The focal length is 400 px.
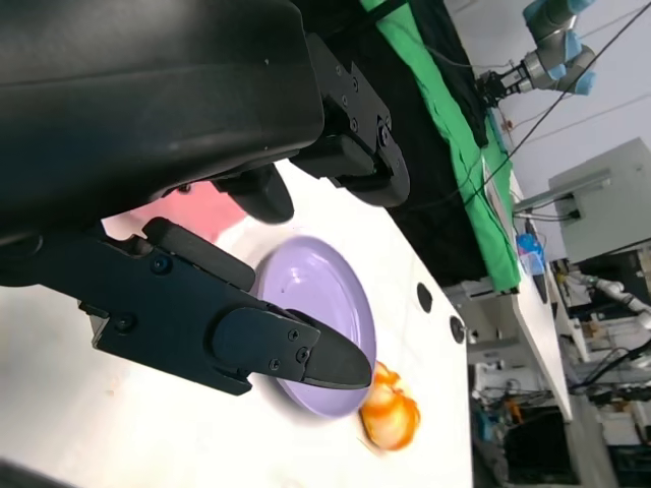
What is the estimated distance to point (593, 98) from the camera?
1.966m

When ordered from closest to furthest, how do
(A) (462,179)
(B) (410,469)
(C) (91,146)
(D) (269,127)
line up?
1. (C) (91,146)
2. (D) (269,127)
3. (B) (410,469)
4. (A) (462,179)

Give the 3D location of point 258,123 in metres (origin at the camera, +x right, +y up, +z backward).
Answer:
(-0.014, 0.023, -0.076)

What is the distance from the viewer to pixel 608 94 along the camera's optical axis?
1936mm

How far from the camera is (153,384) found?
289 millimetres

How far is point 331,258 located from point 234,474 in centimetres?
25.9

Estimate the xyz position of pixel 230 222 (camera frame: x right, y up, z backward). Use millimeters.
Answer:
(-99, 22, -396)

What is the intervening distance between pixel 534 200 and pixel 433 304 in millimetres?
1043

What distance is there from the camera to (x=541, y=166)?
221.8 cm

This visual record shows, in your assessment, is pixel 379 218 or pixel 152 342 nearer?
pixel 152 342

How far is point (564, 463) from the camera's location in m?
2.624

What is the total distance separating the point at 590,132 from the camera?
2058 millimetres

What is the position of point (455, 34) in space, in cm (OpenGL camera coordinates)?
(37.0, 62.8, -119.4)

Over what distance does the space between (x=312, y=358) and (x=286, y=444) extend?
1.017 ft

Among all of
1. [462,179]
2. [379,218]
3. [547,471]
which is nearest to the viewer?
[379,218]

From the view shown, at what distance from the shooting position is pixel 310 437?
0.404 metres

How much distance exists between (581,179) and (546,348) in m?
0.669

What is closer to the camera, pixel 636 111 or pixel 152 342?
pixel 152 342

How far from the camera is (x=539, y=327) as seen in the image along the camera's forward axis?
1.385 metres

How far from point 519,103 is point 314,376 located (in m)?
2.181

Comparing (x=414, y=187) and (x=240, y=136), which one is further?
(x=414, y=187)

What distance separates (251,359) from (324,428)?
0.366 m

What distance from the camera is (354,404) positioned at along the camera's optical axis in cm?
44.2
